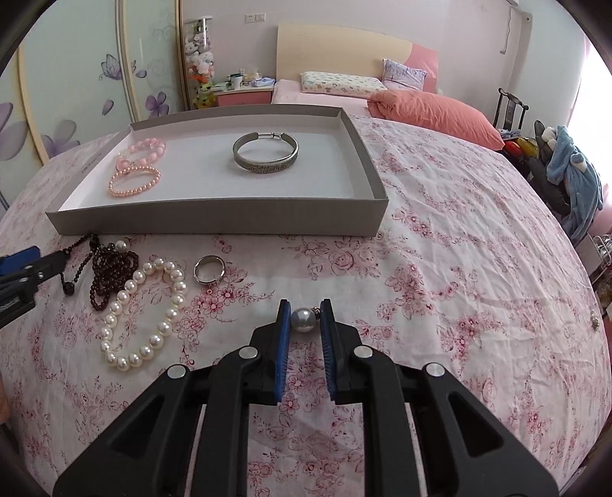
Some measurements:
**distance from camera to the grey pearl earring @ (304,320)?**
About 12.0 cm.

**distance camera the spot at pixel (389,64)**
About 146.7 cm.

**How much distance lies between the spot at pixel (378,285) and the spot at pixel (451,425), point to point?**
About 10.7 cm.

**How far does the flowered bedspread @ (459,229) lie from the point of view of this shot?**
About 18.3 cm.

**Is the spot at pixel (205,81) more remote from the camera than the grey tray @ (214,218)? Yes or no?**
Yes.

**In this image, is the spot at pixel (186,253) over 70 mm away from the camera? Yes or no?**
Yes.

